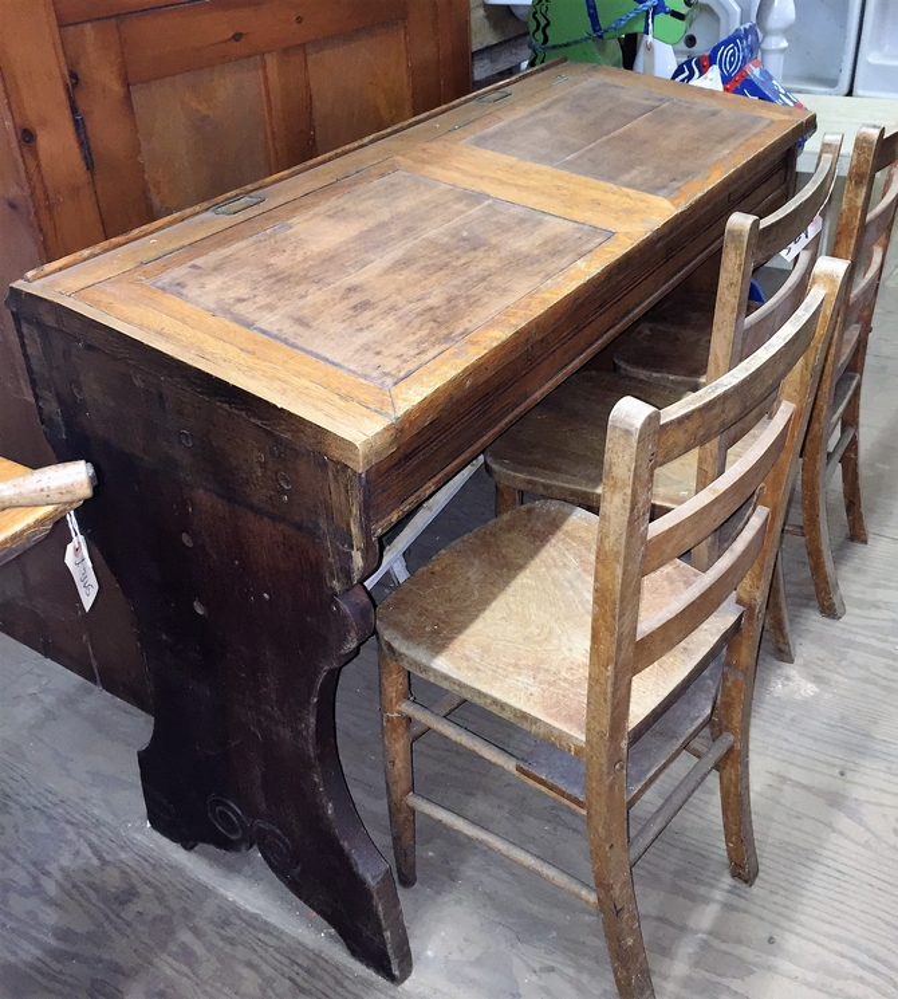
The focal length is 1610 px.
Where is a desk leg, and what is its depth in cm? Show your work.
Pixel: (248, 695)
Edges: (111, 449), (385, 976)
Apparent size = √((385 - 111)² + (976 - 449)²) = 594 px
True size ≈ 70.2 cm
Distance = focal length · true size / apparent size = 1610 · 70.2 / 594 = 190.3 cm
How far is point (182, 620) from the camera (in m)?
1.92
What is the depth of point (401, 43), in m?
2.42
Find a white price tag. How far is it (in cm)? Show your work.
Pixel: (81, 565)
Edges: (69, 514), (90, 608)
Apparent size = √((90 - 69)² + (608 - 514)²) = 96 px
True size ≈ 11.0 cm
Distance = focal length · true size / apparent size = 1610 · 11.0 / 96 = 184.5 cm
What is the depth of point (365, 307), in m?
1.79
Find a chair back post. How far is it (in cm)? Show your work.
Pixel: (618, 675)
Edges: (618, 980), (630, 397)
Apparent size = √((630 - 618)² + (980 - 397)²) = 583 px
True size ≈ 59.0 cm
Distance = focal length · true size / apparent size = 1610 · 59.0 / 583 = 162.9 cm
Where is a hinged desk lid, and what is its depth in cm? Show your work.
Pixel: (424, 247)
Edges: (22, 290), (804, 113)
Apparent size = √((804 - 22)² + (290 - 113)²) = 802 px
True size ≈ 95.5 cm
Distance = focal length · true size / apparent size = 1610 · 95.5 / 802 = 191.7 cm
